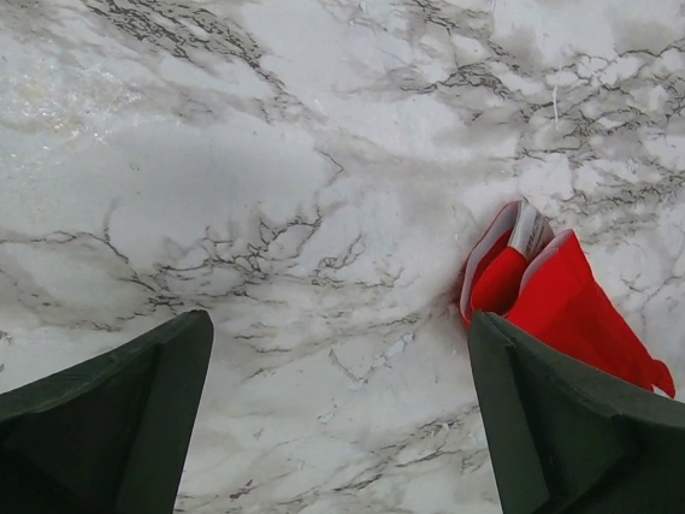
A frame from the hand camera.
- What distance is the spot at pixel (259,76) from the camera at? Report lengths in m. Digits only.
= 0.212
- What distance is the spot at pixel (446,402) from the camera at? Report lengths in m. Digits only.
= 0.290
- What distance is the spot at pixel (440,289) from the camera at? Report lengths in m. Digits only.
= 0.271
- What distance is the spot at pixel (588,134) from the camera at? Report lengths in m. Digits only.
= 0.287
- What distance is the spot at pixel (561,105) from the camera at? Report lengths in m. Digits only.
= 0.275
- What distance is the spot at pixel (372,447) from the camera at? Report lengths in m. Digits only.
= 0.276
